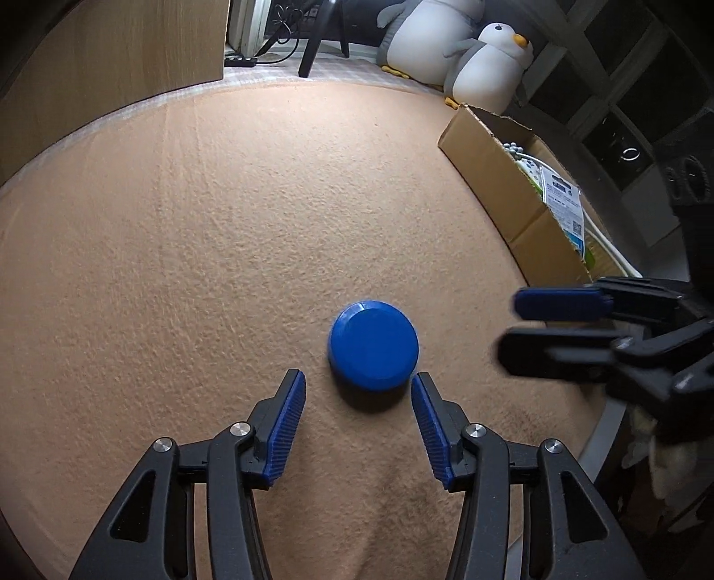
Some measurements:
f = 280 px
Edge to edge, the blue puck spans 49 mm.
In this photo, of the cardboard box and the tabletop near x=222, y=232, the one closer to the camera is the tabletop.
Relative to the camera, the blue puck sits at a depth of 141 mm.
